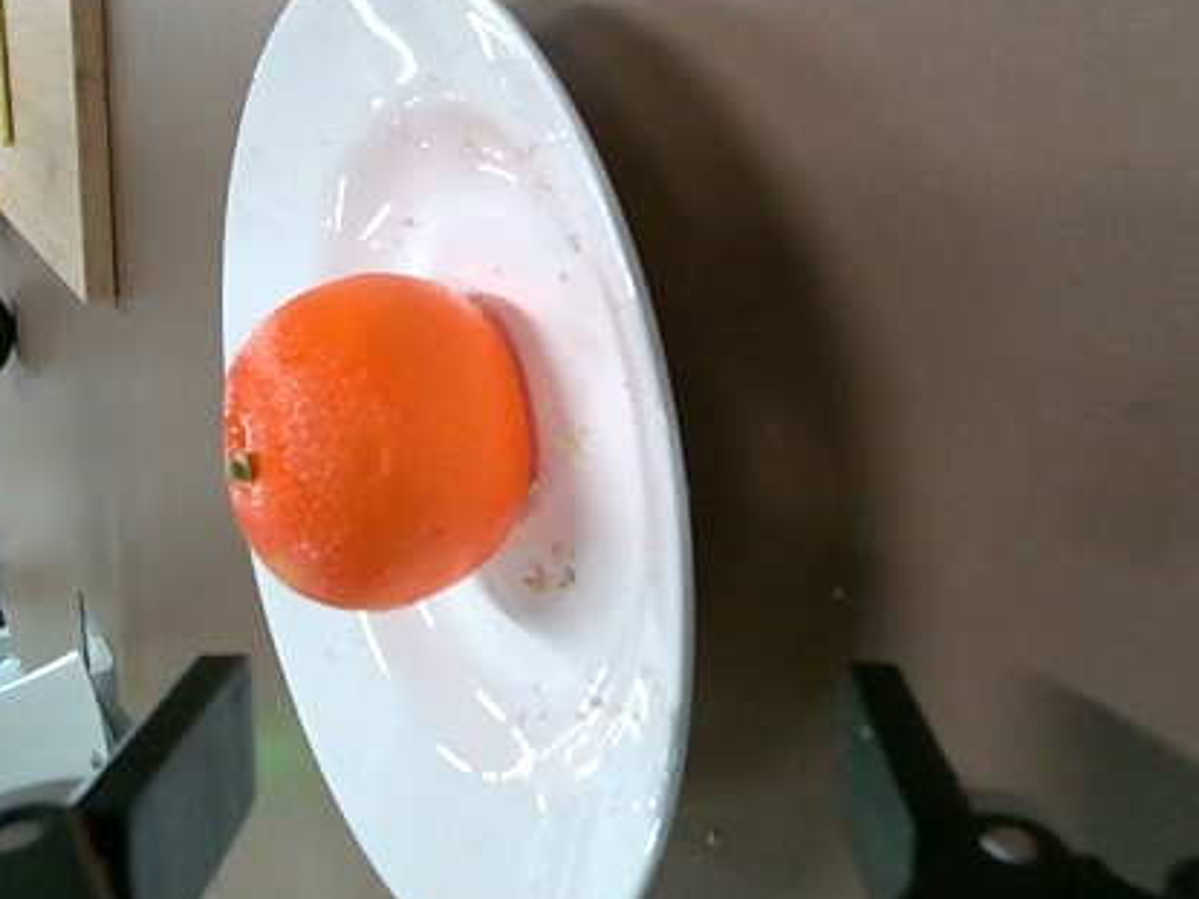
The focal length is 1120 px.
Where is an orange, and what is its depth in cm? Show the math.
Location: (379, 461)
Edges: (379, 276), (379, 608)
Apparent span = 608 - 276 = 332 px
Physical span ~ 7.1 cm
Distance = focal length * physical span / apparent span = 1120 * 7.1 / 332 = 24.0 cm
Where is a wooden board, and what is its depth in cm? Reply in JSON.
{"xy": [53, 171], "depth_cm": 65.8}
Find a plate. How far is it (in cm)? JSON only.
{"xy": [495, 721], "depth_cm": 27.4}
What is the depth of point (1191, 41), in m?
0.135
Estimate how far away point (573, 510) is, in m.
0.246
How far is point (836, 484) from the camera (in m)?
0.190
